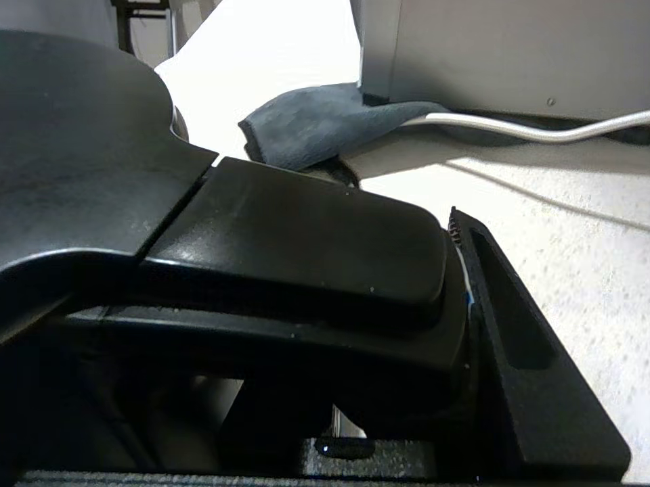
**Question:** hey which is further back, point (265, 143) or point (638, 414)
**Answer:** Point (265, 143), by depth.

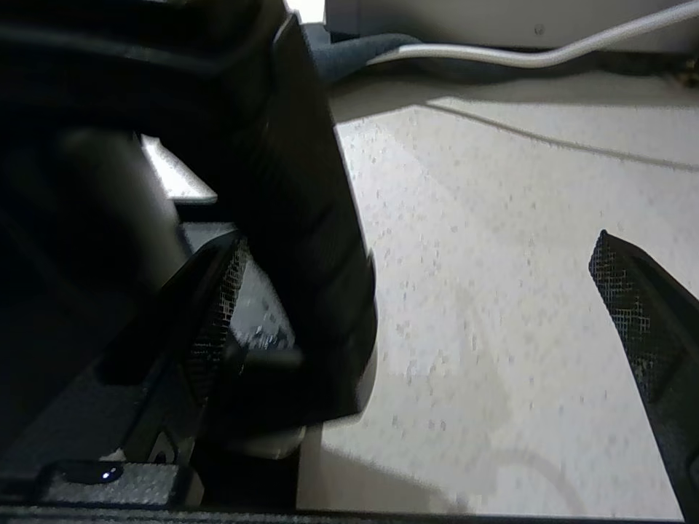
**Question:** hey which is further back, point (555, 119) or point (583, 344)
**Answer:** Point (555, 119), by depth.

